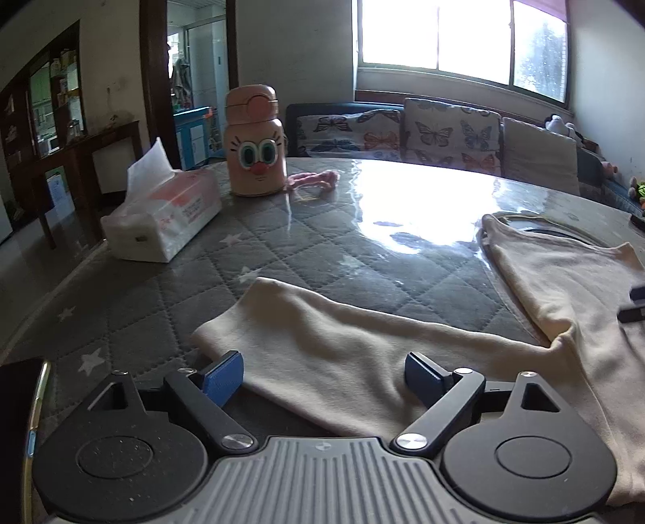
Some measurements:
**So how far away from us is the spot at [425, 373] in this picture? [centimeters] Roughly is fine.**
12cm or so.

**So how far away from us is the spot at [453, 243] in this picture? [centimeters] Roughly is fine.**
29cm or so.

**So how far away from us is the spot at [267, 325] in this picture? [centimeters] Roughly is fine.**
19cm or so.

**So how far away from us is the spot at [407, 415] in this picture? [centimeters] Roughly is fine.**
14cm or so.

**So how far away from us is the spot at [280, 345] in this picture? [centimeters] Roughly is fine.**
18cm or so.

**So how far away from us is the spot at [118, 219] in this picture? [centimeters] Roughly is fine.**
24cm or so.

